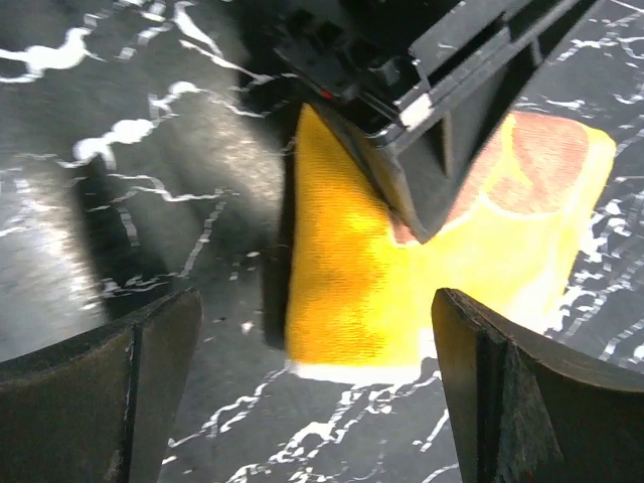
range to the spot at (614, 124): 10.5 in
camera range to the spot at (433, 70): 4.3 in
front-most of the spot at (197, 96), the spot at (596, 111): the spot at (197, 96)
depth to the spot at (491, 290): 9.1 in
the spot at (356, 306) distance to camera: 7.0 in
